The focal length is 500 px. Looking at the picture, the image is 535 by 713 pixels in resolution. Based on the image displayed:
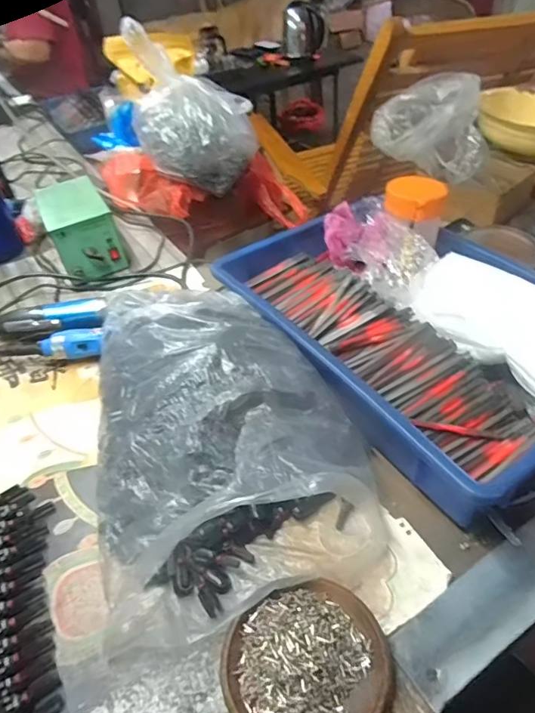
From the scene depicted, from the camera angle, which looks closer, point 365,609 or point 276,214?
point 365,609

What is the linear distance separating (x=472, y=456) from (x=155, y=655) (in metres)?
0.31

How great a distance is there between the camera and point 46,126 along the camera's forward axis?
130.6cm

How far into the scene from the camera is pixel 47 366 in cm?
62.0

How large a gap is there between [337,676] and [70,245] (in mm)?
619

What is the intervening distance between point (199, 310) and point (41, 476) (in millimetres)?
232

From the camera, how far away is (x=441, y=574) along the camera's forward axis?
1.304ft

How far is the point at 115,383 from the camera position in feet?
1.67

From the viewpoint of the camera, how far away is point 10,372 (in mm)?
613

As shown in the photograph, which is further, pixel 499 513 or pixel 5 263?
pixel 5 263

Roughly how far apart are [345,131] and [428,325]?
2.430ft

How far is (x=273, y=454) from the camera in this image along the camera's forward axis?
38.9cm

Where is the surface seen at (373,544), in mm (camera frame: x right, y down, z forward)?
(90, 160, 423)

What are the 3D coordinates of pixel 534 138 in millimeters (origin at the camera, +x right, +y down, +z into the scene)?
(422, -345, 776)

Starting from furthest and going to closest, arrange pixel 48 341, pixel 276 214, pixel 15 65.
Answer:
pixel 15 65 > pixel 276 214 > pixel 48 341

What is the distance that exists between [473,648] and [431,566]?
0.06 meters

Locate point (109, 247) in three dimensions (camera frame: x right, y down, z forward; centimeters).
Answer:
(-23.5, -16.2, 73.4)

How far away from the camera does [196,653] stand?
37.3cm

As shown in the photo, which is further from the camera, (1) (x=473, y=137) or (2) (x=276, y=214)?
(2) (x=276, y=214)

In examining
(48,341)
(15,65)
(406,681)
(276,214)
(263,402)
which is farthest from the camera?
(15,65)

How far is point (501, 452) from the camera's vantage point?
0.43 m

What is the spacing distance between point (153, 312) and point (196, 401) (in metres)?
0.13

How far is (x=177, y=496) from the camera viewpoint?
42.7 centimetres
